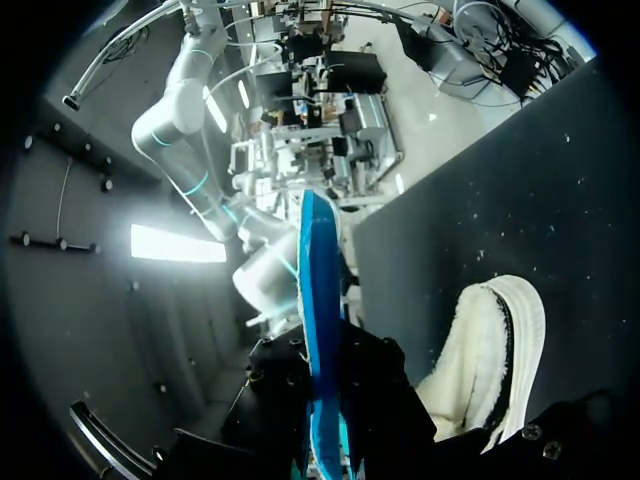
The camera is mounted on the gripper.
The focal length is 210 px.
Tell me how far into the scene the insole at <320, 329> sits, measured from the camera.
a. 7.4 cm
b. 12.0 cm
a
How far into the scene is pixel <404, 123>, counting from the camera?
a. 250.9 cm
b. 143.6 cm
b
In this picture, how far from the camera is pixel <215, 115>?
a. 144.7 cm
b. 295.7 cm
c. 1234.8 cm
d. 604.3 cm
b
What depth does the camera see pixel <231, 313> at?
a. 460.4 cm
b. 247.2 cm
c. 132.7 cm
a
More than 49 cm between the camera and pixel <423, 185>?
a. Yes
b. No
b
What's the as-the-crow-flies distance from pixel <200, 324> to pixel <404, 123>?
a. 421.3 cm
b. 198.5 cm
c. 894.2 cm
a
